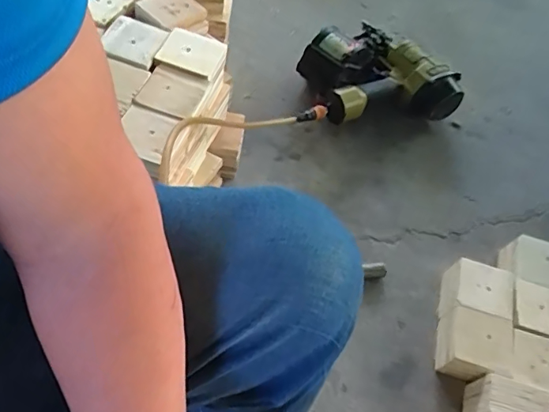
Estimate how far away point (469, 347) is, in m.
0.776
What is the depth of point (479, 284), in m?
0.815
